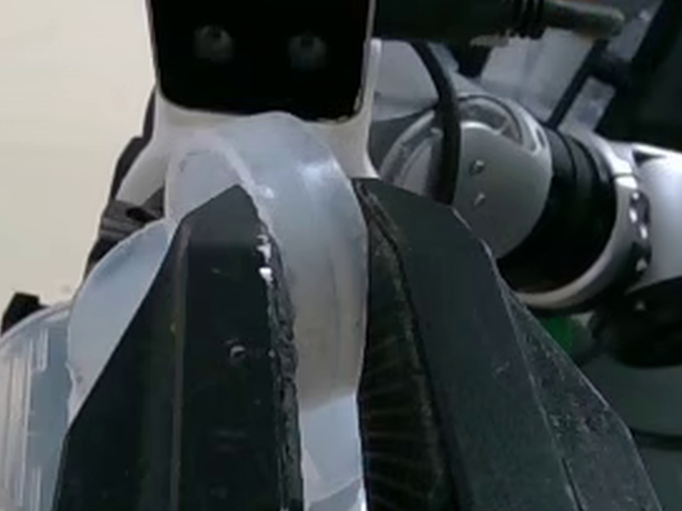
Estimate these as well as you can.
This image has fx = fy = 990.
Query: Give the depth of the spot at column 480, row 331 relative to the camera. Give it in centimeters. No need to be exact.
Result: 7
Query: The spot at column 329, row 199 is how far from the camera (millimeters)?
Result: 97
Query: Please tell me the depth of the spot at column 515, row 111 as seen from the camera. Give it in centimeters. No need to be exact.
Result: 33
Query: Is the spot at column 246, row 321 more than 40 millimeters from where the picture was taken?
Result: yes
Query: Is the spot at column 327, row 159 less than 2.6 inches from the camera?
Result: no
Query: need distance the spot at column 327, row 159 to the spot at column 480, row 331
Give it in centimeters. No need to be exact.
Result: 3
